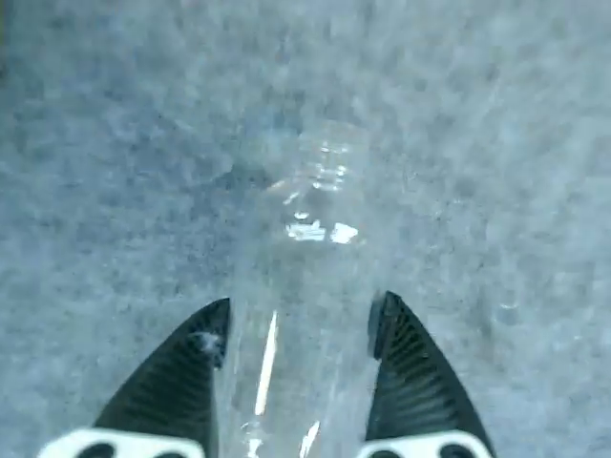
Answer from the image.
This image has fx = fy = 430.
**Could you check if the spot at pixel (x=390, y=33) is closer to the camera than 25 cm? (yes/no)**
yes

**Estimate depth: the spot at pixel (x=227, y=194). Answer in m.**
around 0.135 m

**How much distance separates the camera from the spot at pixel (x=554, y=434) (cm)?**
around 16.2 cm

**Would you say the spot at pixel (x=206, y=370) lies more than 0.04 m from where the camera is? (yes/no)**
yes

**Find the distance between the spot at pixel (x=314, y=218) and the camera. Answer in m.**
around 0.140 m

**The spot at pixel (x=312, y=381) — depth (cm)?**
around 14.1 cm

